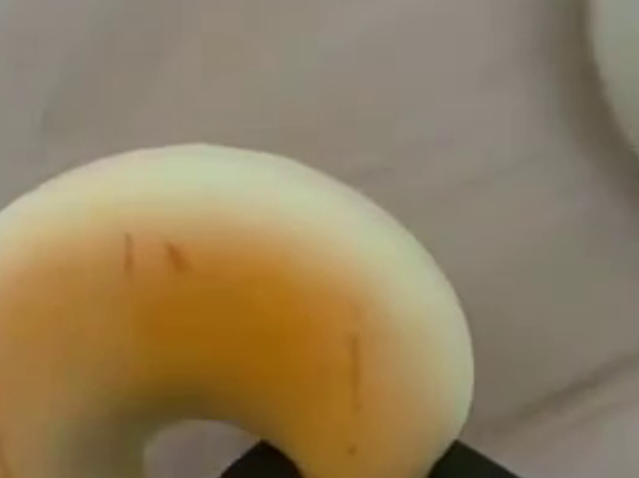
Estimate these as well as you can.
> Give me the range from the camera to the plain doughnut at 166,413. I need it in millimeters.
92 mm.
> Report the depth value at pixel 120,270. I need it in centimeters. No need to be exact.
9 cm.
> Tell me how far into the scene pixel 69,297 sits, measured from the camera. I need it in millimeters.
87 mm.
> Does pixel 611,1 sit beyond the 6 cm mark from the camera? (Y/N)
Y.
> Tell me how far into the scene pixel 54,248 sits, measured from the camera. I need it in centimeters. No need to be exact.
9 cm.
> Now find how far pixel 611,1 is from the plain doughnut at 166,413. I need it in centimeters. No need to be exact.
9 cm.
